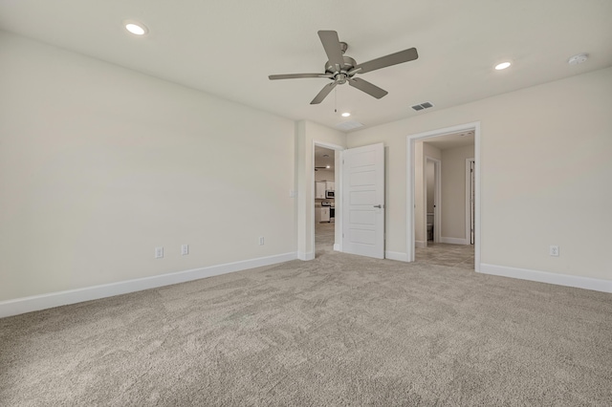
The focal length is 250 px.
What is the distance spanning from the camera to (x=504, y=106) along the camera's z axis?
11.5 feet

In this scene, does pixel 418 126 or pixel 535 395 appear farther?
pixel 418 126

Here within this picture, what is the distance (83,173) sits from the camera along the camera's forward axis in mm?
2629

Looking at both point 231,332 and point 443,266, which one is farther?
point 443,266

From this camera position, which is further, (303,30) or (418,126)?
(418,126)

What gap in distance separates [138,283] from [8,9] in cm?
270

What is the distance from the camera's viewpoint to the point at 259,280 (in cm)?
335

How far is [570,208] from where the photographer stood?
307cm

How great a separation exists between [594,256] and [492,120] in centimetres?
206

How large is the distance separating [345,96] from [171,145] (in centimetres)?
244

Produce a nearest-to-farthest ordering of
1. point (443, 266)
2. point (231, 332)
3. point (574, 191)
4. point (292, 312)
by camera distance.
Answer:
1. point (231, 332)
2. point (292, 312)
3. point (574, 191)
4. point (443, 266)

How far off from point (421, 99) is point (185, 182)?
11.6ft

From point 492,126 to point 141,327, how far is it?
4.85 meters

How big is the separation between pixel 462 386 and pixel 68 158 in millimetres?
3799

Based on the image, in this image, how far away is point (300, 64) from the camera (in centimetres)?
277

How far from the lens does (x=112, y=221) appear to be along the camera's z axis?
2789 millimetres

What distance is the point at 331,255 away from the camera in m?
4.95

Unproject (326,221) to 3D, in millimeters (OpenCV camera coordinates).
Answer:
(990, 852, 12031)

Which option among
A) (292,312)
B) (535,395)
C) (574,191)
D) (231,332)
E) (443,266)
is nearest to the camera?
(535,395)

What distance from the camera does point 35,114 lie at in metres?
2.40

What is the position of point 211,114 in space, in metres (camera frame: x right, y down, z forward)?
(-1.35, -1.28, 3.57)

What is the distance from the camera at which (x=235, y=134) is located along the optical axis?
3838mm

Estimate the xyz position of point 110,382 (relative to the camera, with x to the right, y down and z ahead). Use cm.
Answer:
(-112, 103, 143)
